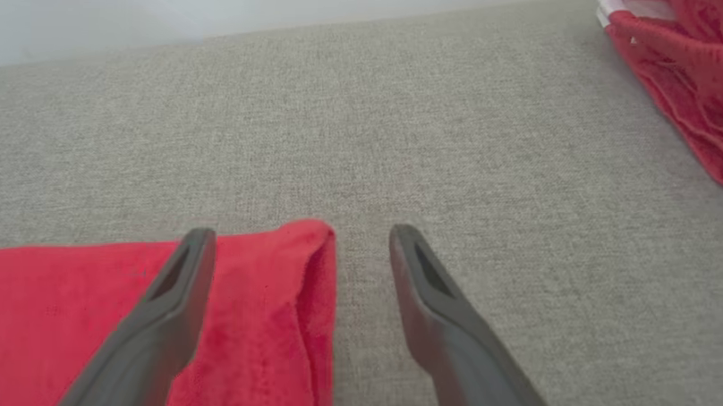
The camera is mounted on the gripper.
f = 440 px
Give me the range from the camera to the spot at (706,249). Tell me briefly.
Relative to the camera, the spot at (706,249) sits at a depth of 5.8 inches.
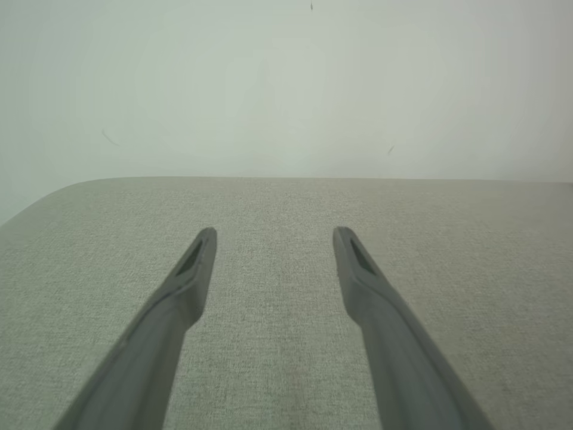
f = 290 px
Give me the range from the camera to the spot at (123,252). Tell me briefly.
Relative to the camera, the spot at (123,252) sits at a depth of 10.8 inches.
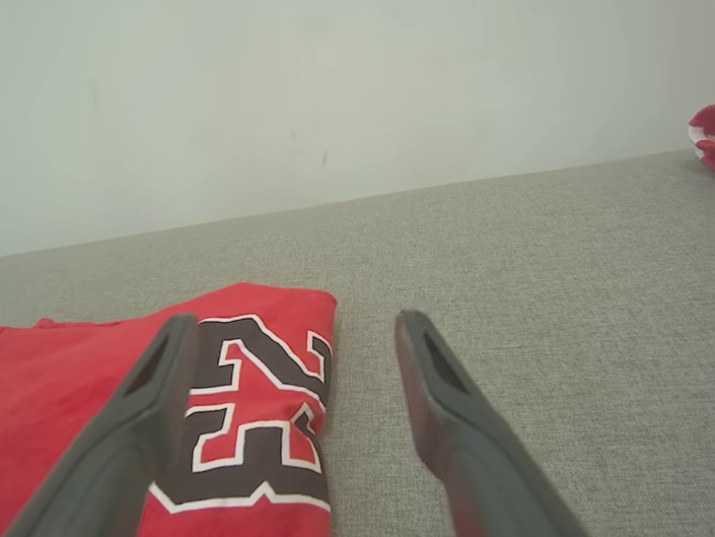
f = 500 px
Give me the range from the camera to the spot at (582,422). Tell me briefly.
Relative to the camera, the spot at (582,422) sits at a depth of 7.9 inches.
